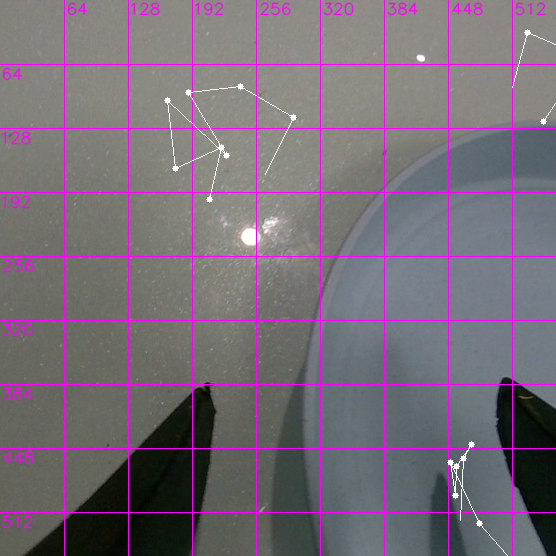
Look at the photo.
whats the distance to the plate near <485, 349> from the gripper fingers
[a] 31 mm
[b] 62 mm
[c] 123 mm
[b] 62 mm
